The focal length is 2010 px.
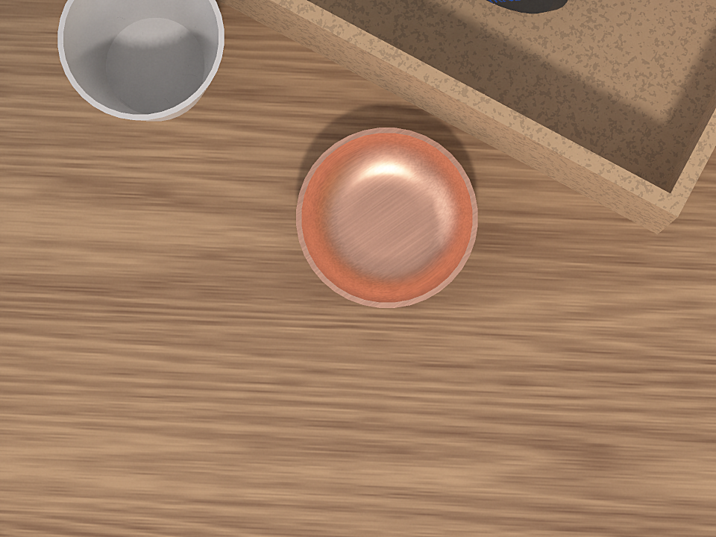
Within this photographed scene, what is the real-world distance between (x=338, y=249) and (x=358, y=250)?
11 millimetres

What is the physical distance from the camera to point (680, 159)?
112.9 centimetres

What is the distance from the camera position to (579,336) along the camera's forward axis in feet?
3.715

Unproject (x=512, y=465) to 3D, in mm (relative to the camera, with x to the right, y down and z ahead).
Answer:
(87, 110, 1125)

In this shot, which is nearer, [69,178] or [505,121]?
[505,121]

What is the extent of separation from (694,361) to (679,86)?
0.156 m

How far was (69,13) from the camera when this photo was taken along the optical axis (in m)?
1.076

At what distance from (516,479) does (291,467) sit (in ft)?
0.413

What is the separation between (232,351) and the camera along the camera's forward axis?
1.132m

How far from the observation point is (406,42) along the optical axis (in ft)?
3.765

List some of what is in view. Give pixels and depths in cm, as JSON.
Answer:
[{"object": "bowl", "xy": [386, 217], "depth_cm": 113.6}]

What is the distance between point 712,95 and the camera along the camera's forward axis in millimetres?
1144

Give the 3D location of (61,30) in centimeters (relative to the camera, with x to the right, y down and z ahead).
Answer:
(-15.8, -12.7, 107.3)

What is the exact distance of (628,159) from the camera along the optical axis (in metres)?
1.140

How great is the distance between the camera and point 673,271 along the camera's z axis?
1.136 meters

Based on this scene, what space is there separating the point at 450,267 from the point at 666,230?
0.415 feet

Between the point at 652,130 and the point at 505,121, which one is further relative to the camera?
the point at 652,130
